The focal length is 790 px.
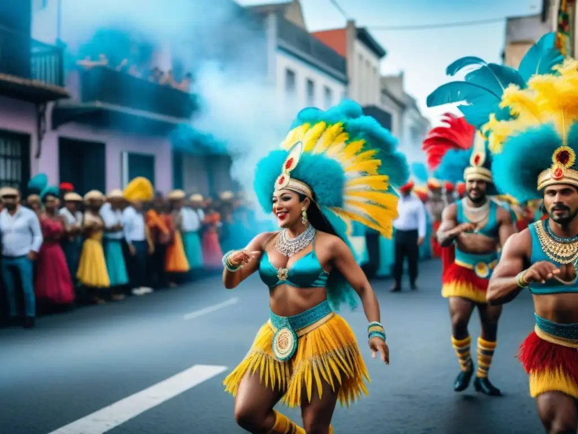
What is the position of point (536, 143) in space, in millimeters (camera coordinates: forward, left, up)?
(4090, -1285, 382)

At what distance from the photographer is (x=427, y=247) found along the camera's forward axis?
866 inches

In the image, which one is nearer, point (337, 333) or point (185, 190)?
point (337, 333)

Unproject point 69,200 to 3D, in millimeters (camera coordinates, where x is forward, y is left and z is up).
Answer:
(12266, 3422, 259)

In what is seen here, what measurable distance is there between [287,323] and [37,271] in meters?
7.99

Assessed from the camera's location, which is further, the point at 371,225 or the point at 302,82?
the point at 302,82

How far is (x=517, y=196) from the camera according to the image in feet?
14.4

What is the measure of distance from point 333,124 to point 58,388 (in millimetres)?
3674

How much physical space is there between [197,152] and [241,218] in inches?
266

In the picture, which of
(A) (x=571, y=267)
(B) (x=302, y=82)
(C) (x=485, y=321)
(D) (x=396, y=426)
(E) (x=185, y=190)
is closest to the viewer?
(A) (x=571, y=267)

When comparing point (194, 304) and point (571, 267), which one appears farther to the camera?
point (194, 304)

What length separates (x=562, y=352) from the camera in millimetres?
4078

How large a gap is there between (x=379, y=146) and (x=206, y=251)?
42.0ft

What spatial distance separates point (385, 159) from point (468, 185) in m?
2.22

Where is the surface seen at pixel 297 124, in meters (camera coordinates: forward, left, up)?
(4.74, -0.05, 0.56)

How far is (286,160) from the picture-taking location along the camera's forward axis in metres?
4.47

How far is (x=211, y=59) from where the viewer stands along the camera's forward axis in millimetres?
23016

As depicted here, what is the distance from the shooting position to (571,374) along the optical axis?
3990mm

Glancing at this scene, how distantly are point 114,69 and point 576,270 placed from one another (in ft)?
55.3

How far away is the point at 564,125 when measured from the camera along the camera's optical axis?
4.05m

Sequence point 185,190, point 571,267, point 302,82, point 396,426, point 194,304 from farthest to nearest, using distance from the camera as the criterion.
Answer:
1. point 302,82
2. point 185,190
3. point 194,304
4. point 396,426
5. point 571,267

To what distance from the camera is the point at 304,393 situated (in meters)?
4.10

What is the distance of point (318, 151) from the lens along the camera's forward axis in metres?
4.46
